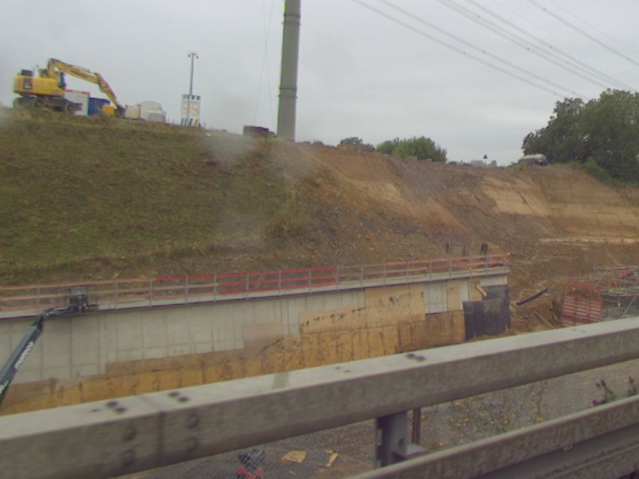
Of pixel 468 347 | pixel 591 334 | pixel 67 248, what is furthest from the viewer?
pixel 591 334

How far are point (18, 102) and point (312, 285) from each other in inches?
1119

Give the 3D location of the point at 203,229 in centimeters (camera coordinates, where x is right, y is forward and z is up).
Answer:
(-714, 4779, 68)

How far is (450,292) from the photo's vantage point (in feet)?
169

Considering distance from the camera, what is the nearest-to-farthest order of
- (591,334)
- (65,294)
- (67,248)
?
1. (65,294)
2. (67,248)
3. (591,334)

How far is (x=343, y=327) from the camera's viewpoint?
4593cm

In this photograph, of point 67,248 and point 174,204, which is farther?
point 174,204

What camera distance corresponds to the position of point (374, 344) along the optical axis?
47.2 metres

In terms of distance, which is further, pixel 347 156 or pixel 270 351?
pixel 347 156

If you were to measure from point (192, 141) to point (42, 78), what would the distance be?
11969 mm

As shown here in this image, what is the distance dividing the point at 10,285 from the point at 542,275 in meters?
54.2

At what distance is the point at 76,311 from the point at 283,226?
17306 millimetres

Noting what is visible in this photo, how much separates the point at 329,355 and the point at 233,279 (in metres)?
7.29

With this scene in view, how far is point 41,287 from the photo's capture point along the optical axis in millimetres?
39444

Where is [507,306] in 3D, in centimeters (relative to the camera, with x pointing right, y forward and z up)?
(1417, 5459, -481)

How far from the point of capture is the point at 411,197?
76.7 meters

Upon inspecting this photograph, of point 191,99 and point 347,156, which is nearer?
point 191,99

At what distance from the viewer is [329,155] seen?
74755 mm

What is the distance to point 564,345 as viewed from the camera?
50.2 metres

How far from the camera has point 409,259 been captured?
173 feet

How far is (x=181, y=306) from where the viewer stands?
4053cm

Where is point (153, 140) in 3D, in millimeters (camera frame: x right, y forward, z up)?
(-11683, 54279, 6851)

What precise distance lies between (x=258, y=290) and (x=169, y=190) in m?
11.4
